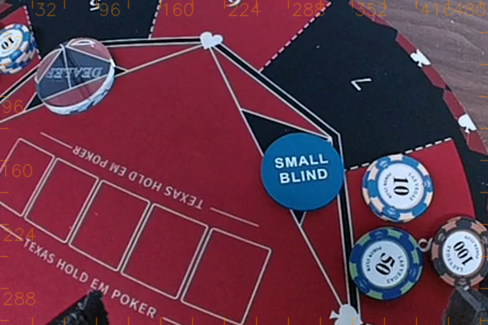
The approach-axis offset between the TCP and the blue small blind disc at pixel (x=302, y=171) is 133 millimeters.
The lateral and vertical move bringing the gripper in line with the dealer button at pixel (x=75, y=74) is 140 millimeters left and 7 millimeters up.
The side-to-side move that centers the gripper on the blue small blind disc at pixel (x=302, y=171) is 15 millimeters right.
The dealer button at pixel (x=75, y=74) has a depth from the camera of 255 millimeters.
